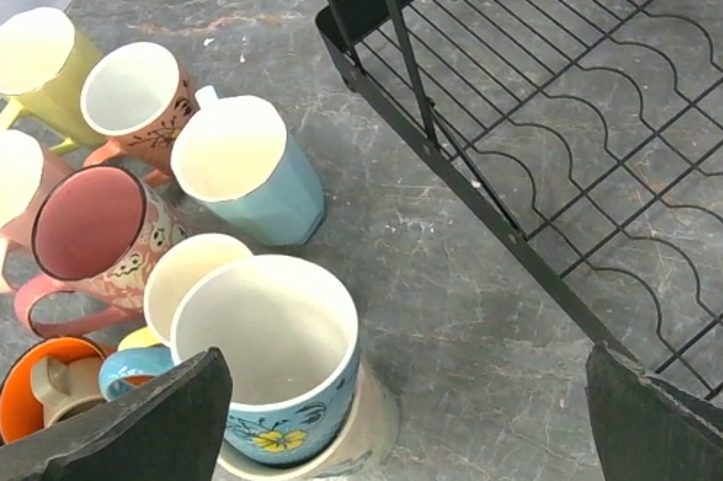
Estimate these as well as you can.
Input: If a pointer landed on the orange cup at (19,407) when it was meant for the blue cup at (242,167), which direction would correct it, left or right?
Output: right
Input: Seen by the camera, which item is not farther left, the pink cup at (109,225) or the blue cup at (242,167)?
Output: the blue cup
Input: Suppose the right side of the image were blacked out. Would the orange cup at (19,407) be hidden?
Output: no
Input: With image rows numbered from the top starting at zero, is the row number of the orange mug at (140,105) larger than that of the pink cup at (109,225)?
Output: no
